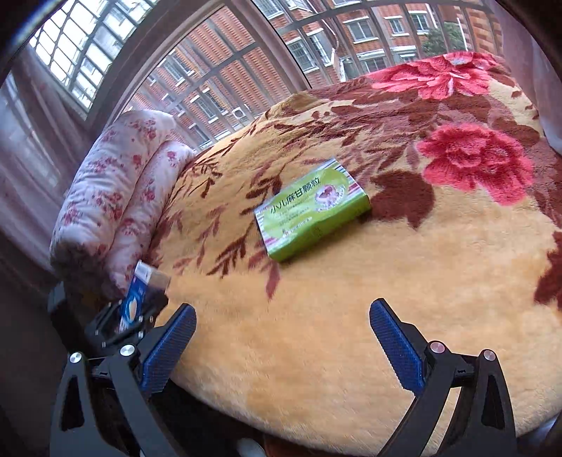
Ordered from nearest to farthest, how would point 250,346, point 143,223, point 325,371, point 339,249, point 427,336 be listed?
point 427,336 < point 325,371 < point 250,346 < point 339,249 < point 143,223

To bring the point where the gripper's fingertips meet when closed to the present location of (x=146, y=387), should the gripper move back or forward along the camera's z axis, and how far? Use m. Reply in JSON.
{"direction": "back", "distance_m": 0.077}

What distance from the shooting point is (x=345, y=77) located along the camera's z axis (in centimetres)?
50.2

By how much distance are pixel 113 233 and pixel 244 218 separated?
1.268ft

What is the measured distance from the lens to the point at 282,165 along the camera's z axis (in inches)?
14.95

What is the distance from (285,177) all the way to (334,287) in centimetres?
21.8

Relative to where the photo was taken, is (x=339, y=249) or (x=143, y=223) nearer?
(x=339, y=249)

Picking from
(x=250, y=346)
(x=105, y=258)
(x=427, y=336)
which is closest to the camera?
(x=427, y=336)

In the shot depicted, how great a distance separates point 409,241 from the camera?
207 millimetres

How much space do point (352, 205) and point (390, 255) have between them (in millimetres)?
73

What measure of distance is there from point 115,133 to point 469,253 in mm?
829

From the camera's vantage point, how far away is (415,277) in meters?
0.178

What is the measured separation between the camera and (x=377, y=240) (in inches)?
9.03

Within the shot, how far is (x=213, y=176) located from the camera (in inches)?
20.14

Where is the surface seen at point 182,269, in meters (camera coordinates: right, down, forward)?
(-0.196, 0.048, 0.385)

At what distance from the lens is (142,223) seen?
1.646 ft

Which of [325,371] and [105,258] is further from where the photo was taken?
[105,258]

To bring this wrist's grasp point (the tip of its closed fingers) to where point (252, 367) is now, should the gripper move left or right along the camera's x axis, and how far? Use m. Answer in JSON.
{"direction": "left", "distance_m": 0.033}

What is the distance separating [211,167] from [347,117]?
1.232ft

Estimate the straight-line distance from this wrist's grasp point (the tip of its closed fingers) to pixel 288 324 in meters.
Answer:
0.091

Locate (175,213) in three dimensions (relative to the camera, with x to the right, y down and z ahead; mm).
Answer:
(-276, -80, 504)

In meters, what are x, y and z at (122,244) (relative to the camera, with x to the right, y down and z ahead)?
(-0.419, 0.001, 0.450)

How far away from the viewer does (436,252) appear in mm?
182

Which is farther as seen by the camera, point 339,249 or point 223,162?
point 223,162

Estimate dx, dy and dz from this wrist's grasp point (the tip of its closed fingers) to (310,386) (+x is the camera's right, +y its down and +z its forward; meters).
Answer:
(0.023, 0.088, 0.030)

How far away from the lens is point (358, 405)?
0.133 m

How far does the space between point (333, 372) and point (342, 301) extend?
7.1 centimetres
